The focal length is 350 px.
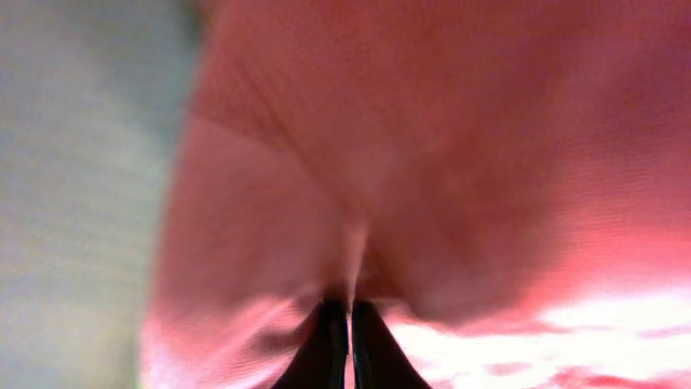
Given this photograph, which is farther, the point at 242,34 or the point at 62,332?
the point at 62,332

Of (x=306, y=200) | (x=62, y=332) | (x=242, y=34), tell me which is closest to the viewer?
(x=242, y=34)

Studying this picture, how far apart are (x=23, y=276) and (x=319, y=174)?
86 mm

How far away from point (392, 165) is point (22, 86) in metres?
0.068

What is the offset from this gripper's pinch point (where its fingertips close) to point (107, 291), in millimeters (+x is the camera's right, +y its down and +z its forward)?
(-65, -7, 0)

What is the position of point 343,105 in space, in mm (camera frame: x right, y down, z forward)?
(-1, -17, 66)

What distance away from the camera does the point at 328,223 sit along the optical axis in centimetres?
7.9

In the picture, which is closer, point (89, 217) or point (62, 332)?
point (89, 217)

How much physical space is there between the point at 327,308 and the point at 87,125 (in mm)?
63

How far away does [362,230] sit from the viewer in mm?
81

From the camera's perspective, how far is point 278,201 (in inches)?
3.02

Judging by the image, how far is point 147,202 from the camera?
0.250 ft

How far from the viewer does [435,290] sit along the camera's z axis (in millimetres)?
91

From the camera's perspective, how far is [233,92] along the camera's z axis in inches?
2.47

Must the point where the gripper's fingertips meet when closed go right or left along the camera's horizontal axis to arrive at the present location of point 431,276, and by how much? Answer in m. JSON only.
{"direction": "right", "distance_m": 0.022}

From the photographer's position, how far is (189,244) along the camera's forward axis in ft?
0.273

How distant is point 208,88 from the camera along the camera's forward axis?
62 millimetres

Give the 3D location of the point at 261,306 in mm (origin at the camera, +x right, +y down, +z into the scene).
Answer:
(-23, 29, 92)

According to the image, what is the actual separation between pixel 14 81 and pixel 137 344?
0.086m

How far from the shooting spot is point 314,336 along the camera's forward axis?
7.1 cm

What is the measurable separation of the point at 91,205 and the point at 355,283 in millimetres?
64

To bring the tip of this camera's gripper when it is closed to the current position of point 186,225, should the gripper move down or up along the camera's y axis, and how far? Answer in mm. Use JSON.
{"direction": "up", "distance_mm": 27}

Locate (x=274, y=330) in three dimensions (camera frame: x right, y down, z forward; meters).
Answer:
(-0.021, 0.038, 0.098)

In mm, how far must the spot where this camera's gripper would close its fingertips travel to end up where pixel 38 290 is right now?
85

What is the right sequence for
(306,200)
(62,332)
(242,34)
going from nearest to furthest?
(242,34) < (306,200) < (62,332)
